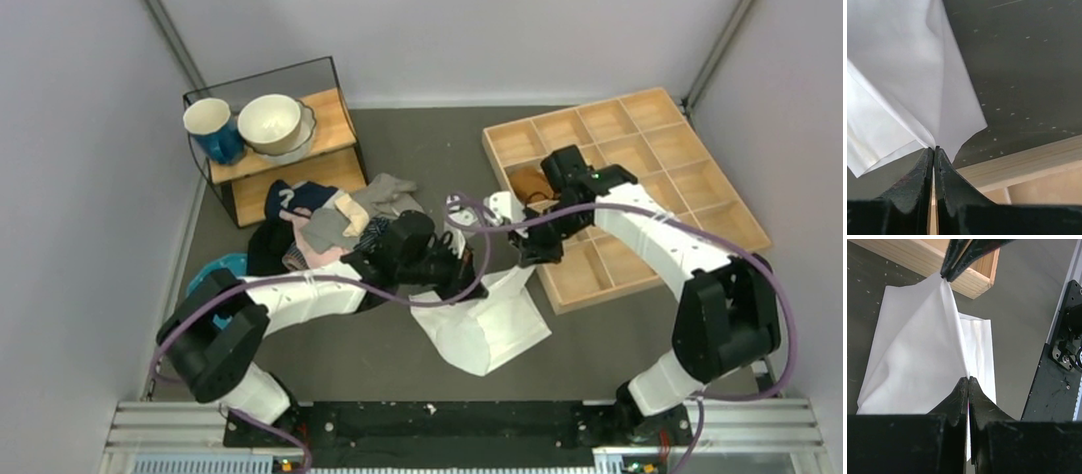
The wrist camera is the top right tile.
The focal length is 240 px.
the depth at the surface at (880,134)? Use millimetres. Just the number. 245
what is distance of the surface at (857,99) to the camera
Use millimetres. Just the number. 237
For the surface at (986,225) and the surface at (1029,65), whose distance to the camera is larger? surface at (1029,65)
